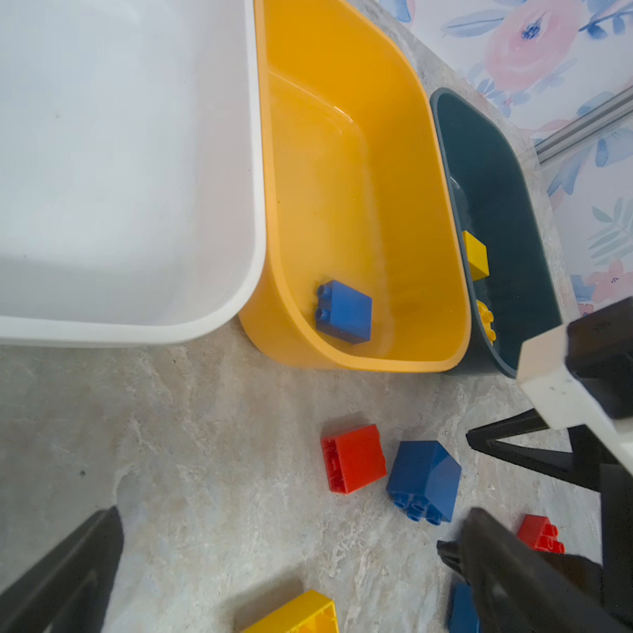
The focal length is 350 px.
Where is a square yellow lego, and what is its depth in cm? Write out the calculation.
Location: (479, 251)
Edge pixels: (473, 236), (481, 278)
Span in pixels = sqrt((481 - 473)**2 + (278 - 236)**2) = 43 px
True span ~ 4.0 cm
Distance from the camera = focal length * true span / span in pixels = 350 * 4.0 / 43 = 32.6 cm
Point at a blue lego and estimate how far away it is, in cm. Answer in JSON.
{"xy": [423, 484], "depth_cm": 23.3}
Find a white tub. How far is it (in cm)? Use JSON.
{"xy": [29, 163], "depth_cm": 16.8}
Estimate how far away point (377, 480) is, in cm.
22.9
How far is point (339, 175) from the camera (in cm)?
30.1
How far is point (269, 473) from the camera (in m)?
0.204
